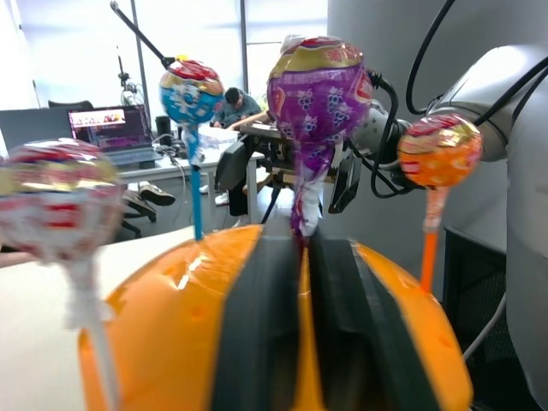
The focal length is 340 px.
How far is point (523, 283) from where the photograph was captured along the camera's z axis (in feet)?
0.87

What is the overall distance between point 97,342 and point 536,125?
12.22 inches

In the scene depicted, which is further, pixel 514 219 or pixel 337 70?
pixel 514 219

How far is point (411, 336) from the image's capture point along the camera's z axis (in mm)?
62

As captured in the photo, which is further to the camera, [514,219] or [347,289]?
[514,219]

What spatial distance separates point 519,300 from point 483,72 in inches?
8.13

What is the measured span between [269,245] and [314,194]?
0.78 inches

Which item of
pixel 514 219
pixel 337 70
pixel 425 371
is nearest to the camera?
pixel 425 371

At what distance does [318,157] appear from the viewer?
90mm

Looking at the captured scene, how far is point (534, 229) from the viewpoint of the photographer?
0.816 feet

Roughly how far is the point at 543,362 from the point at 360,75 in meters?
0.30

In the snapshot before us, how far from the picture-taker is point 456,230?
1.822 feet

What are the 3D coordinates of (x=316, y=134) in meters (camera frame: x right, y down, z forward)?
(0.011, -0.019, 0.088)

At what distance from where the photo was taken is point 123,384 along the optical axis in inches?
4.33

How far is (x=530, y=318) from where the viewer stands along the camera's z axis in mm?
264

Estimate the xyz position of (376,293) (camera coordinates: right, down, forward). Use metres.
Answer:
(0.020, 0.017, 0.067)

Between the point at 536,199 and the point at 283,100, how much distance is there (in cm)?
24.7

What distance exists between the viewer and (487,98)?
29.3cm

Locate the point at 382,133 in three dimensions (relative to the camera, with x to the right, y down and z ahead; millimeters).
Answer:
(112, -76, 348)

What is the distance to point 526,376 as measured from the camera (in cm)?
28.8

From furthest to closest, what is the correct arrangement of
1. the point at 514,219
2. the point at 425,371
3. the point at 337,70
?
the point at 514,219, the point at 337,70, the point at 425,371
